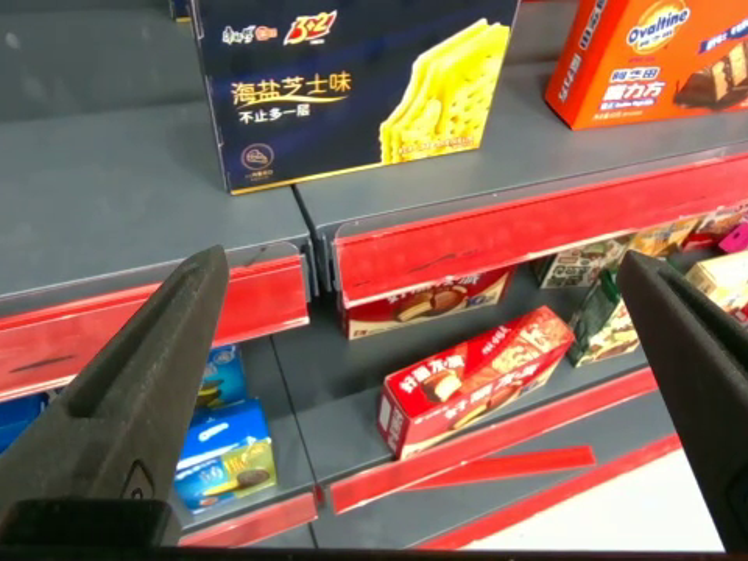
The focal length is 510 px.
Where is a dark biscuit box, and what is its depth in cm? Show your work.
Position in the image: (352, 80)
Edge pixels: (209, 96), (491, 96)
Apparent size = 491 - 209 = 282 px
Physical size: about 15.0 cm
Depth = focal length * physical size / apparent size = 510 * 15.0 / 282 = 27.1 cm
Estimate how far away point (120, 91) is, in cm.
33.7
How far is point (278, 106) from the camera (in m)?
0.245
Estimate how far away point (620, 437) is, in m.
1.004
